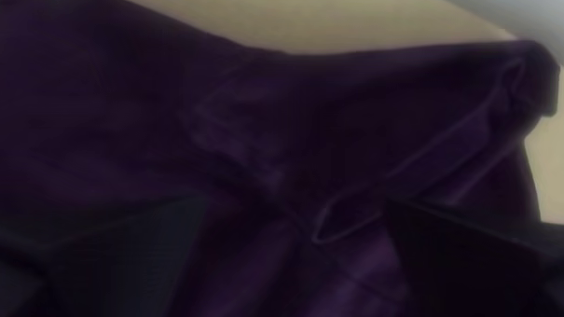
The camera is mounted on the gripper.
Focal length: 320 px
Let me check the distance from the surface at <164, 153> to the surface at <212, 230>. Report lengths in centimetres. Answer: 4.6 cm.
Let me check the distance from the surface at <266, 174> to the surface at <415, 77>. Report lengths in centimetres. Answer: 8.7 cm.
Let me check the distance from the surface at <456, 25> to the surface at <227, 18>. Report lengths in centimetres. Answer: 13.2 cm.
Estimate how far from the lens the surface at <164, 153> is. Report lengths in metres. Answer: 0.150 m.
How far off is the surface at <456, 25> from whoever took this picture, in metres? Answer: 0.148 m.
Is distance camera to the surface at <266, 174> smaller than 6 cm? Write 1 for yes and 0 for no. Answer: 0
